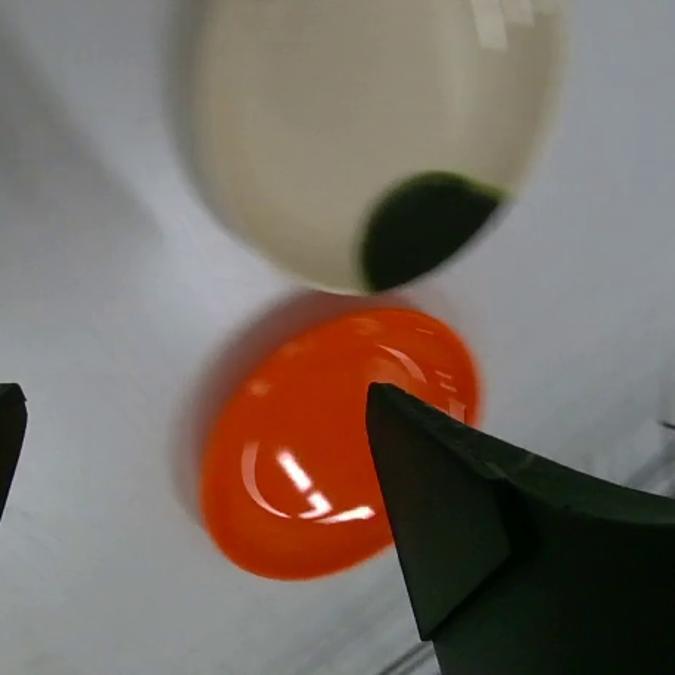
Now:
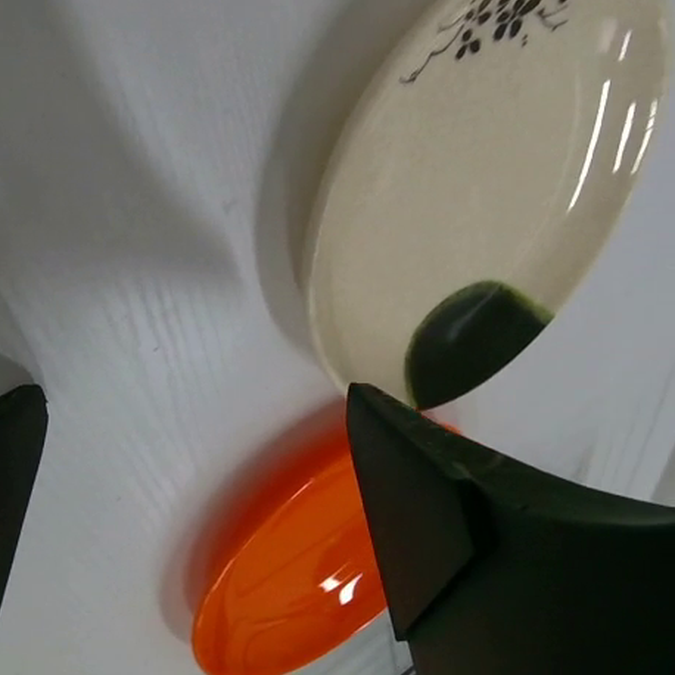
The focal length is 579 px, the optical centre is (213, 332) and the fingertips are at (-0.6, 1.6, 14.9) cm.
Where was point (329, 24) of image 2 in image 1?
out of view
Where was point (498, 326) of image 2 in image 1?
[445, 211]
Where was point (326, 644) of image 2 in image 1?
[342, 558]
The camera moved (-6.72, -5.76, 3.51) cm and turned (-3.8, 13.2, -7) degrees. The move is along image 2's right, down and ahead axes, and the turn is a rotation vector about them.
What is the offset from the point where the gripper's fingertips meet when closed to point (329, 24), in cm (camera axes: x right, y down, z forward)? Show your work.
In image 1: out of view, so can't triangulate
Depth ≈ 13.6 cm
Right of the camera = (x − centre x) × depth ÷ focal length = (329 − 213) × 13.6 ÷ 579 = 2.7 cm
Down from the camera = (y − centre y) × depth ÷ focal length = (24 − 332) × 13.6 ÷ 579 = -7.2 cm
From the fingertips = (right, down, depth) − fingertips = (2.7, -7.2, 13.6) − (-0.6, 1.6, 14.9) = (3.3, -8.8, -1.3) cm
Is that point where the fingertips would close? no
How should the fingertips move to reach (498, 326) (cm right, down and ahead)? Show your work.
In image 1: (445, 211)
Lens distortion: small
With the camera's turn undone = (445, 211) rotated by (3.8, -13.2, 7) degrees = (318, 199)
Disparity in x = 318 − 498 = -180 px
Pixels from centre = 318 − 213 = 105 px
Depth = (focal length × move right − pixels from centre × move ahead) ÷ disparity = (579 × (-6.72) − 105 × 3.51) ÷ (-180) = (-3890.88 − 368.55) ÷ (-180) = -4259.43 ÷ (-180) = 23.7 cm
Right of the camera = (x − centre x) × depth ÷ focal length = (498 − 213) × 23.7 ÷ 579 = 11.7 cm
Down from the camera = (y − centre y) × depth ÷ focal length = (326 − 332) × 23.7 ÷ 579 = -0.2 cm
From the fingertips = (right, down, depth) − fingertips = (11.7, -0.2, 23.7) − (-0.6, 1.6, 14.9) = (12.3, -1.8, 8.8) cm
Is that point where the fingertips would close? no
